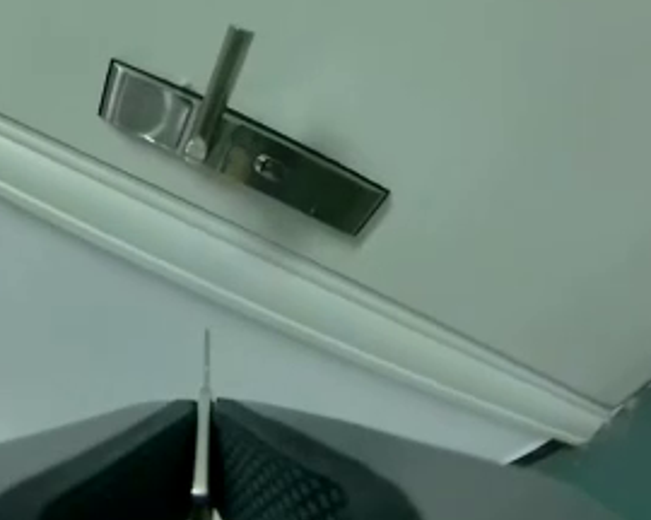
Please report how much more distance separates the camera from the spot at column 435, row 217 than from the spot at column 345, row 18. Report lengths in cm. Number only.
13.7
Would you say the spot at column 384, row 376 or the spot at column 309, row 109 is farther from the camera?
spot at column 384, row 376
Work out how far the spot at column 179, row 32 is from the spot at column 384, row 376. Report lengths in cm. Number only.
57.0
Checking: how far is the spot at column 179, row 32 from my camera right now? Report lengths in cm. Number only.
29.0
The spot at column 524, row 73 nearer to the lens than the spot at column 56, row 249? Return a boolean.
True
